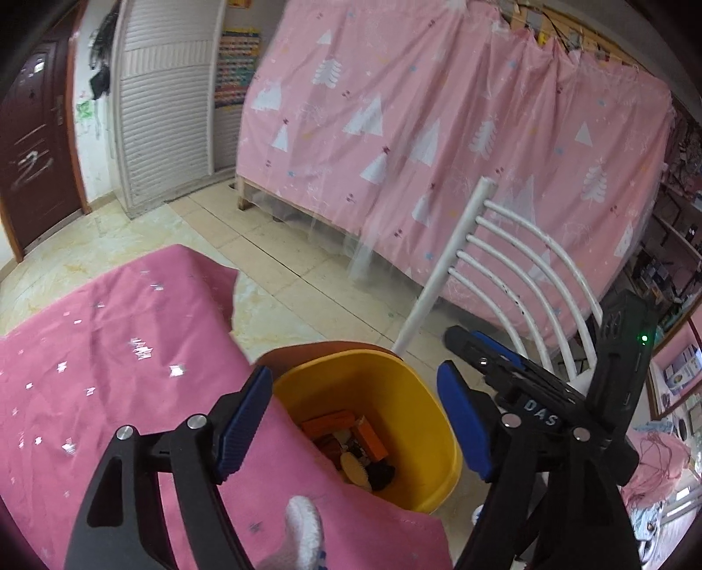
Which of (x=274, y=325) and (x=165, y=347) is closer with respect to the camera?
(x=165, y=347)

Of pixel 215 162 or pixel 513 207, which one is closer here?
pixel 513 207

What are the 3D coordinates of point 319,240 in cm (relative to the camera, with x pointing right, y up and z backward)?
(-17.7, 31.3, -141.3)

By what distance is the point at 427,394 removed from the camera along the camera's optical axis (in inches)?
12.60

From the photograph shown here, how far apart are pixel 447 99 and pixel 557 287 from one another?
91.0cm

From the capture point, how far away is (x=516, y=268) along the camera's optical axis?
1.183 ft

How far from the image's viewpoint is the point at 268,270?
133.1cm

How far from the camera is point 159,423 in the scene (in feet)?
0.44

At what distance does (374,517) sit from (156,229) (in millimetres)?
1888

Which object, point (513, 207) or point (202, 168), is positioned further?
point (202, 168)

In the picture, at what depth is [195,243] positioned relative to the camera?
4.482 ft

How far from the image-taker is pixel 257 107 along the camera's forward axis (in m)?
1.17

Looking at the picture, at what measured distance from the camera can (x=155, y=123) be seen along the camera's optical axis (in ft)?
3.70

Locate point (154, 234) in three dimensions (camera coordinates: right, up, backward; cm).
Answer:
(-126.3, 41.0, -134.5)

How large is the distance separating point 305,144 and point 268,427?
1.33 m

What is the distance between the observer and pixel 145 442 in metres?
0.06

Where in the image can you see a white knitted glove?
(302, 526)

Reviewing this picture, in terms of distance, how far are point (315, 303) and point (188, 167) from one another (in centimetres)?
152.6
